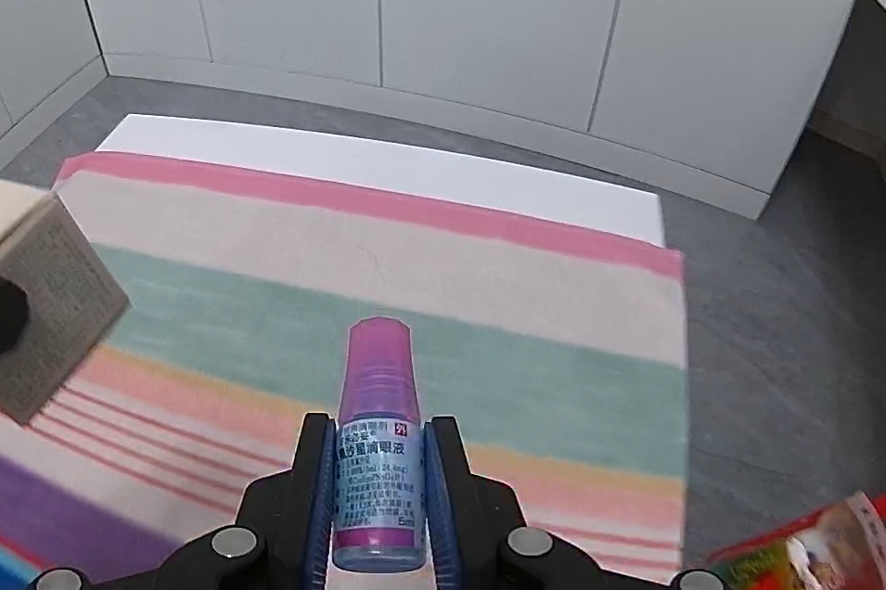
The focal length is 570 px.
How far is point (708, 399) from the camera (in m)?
0.82
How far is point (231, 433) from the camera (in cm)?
33.5
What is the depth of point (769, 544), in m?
0.43
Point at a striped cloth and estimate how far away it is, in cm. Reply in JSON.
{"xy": [545, 331], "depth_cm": 37.5}
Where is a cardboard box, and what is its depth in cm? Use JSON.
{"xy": [9, 231], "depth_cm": 12.0}
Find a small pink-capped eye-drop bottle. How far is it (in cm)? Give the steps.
Pixel: (380, 473)
Edges: (338, 444), (421, 444)
Apparent span = 421 - 338 = 83 px
True span ~ 1.6 cm
Depth = focal length * true span / apparent span = 570 * 1.6 / 83 = 11.0 cm
